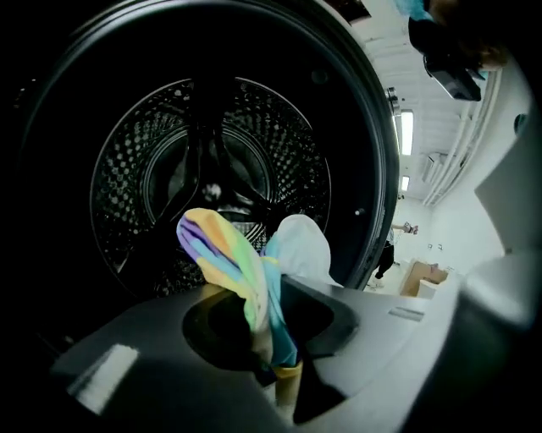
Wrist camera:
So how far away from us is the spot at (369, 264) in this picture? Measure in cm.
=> 20.0cm
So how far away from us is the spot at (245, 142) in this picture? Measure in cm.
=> 46.0cm
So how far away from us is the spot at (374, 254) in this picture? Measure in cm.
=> 20.1cm
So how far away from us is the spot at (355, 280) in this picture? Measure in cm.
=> 18.0cm
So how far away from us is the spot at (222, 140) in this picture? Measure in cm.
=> 40.6cm
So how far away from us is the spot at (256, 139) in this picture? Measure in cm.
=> 46.0cm
